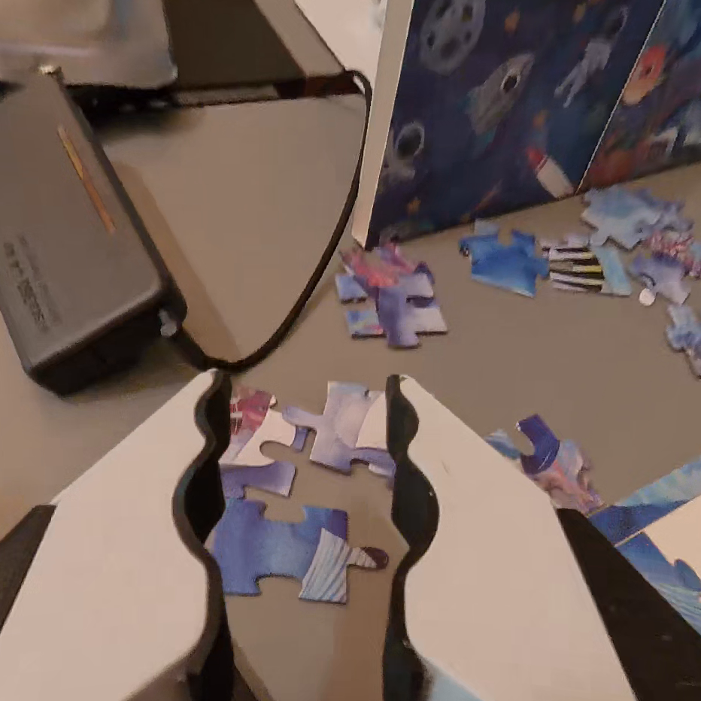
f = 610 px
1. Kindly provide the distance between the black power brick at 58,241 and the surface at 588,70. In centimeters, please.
I'd say 25.3 centimeters.
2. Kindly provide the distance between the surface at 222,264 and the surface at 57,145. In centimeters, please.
I'd say 7.7 centimeters.
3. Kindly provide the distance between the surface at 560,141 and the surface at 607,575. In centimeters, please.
I'd say 29.9 centimeters.
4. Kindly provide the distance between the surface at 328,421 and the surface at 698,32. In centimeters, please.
I'd say 28.4 centimeters.
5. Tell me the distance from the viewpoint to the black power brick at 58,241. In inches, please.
Looks like 8.8 inches.
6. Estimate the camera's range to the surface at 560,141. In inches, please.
That's 13.3 inches.
